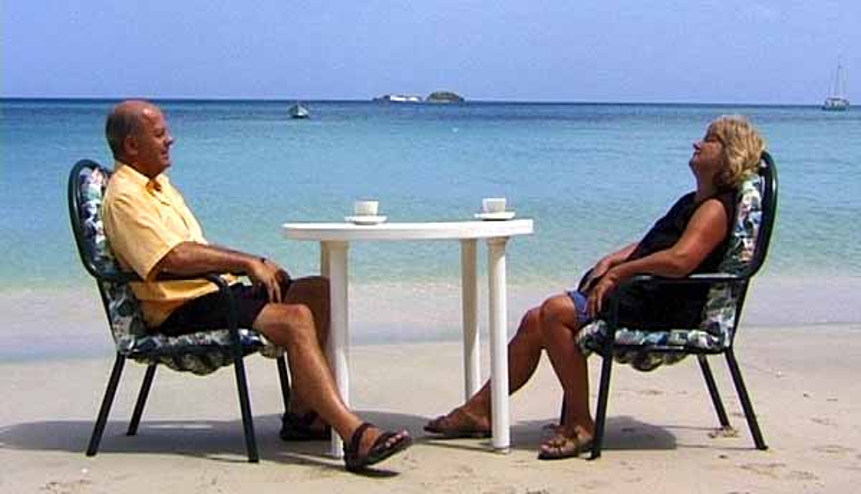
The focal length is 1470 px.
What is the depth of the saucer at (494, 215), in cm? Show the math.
Edges: (474, 215), (515, 215)
Real size ≈ 12.5 cm
Size in the image = 515 − 474 = 41 px
Depth = focal length × real size ÷ size in the image = 1470 × 12.5 ÷ 41 = 448.2 cm
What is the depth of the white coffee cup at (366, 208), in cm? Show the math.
Edges: (353, 207), (379, 207)
Real size ≈ 7.6 cm
Size in the image = 379 − 353 = 26 px
Depth = focal length × real size ÷ size in the image = 1470 × 7.6 ÷ 26 = 429.7 cm
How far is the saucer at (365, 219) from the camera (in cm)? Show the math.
Edges: (344, 220), (386, 220)
Real size ≈ 12.3 cm
Size in the image = 386 − 344 = 42 px
Depth = focal length × real size ÷ size in the image = 1470 × 12.3 ÷ 42 = 430.5 cm
